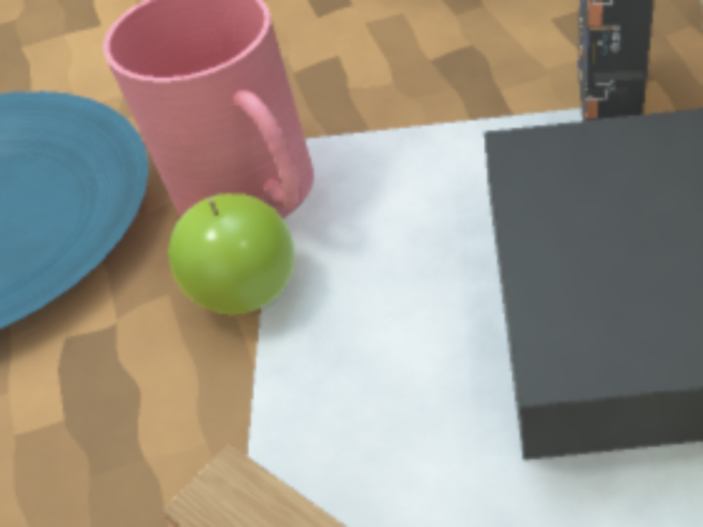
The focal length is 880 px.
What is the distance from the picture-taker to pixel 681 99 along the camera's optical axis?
0.57m

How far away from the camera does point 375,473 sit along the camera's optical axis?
0.42m

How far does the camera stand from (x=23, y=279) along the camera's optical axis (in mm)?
551

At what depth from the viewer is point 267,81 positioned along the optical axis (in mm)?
498

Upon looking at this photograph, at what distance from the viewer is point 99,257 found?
0.53 m

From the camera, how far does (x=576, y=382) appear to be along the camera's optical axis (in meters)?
0.38

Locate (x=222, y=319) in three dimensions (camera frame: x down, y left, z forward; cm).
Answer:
(3.2, 7.1, 51.0)

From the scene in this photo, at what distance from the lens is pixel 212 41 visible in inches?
21.86

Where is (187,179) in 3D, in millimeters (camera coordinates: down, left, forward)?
(-48, 91, 526)

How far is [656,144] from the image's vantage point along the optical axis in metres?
0.47

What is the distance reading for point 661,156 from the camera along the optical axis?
467 millimetres
